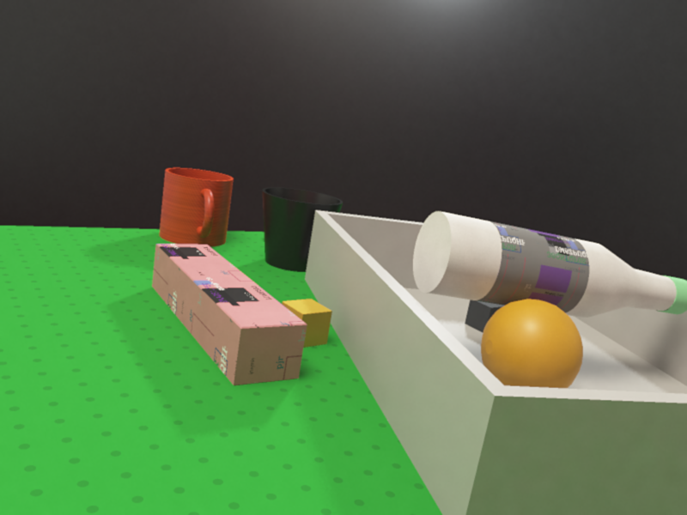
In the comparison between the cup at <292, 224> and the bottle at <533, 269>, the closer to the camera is the bottle.
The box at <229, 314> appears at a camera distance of 16 in.
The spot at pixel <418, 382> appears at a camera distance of 14 in.
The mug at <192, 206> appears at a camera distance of 28 in.
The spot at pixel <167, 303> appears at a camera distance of 20 in.
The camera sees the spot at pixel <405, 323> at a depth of 15 in.
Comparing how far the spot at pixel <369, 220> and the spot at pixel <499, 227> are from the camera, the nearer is the spot at pixel <499, 227>.
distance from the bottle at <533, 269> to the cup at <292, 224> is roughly 11 in
